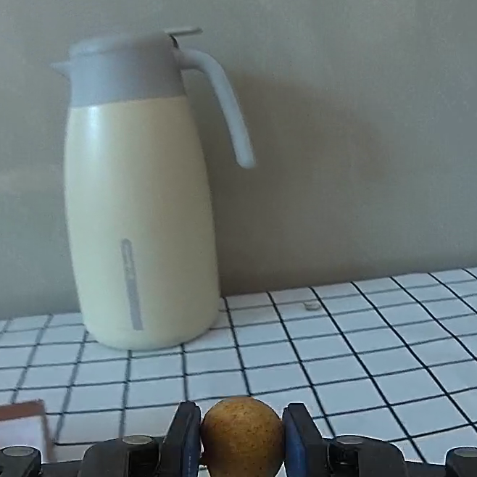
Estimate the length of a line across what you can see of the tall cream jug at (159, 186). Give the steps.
Real size ≈ 26.5 cm
Edges: (147, 33), (172, 344)
Size in the image = √((172 - 147)² + (344 - 33)²) = 312 px
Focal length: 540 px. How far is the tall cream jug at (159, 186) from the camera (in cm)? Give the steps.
Depth = focal length × real size / size in the image = 540 × 26.5 / 312 = 45.9 cm
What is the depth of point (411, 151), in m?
0.574
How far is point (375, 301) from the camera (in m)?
0.539
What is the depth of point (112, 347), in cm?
48.1
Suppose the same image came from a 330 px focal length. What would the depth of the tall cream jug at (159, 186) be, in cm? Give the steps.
Depth = focal length × real size / size in the image = 330 × 26.5 / 312 = 28.0 cm
